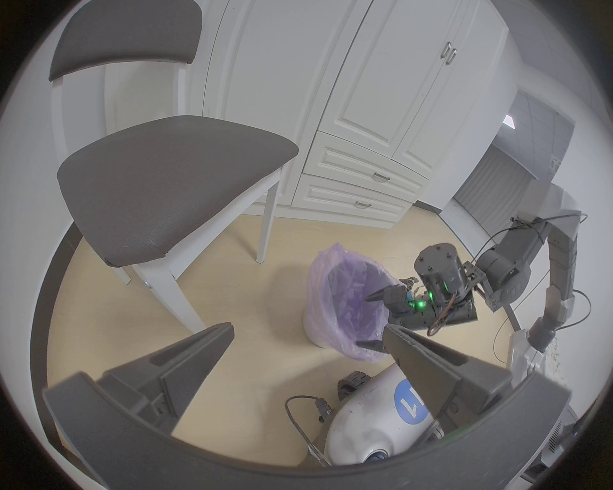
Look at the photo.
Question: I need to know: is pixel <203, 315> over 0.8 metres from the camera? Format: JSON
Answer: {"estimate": false}

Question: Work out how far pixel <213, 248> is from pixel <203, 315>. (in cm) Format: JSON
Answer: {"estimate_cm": 26.5}

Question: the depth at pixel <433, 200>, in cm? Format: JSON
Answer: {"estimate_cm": 186.1}

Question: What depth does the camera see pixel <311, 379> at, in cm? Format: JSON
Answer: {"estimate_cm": 39.9}

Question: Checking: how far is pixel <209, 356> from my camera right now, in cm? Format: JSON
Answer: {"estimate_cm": 6.5}

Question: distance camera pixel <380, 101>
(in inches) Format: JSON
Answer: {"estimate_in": 18.5}

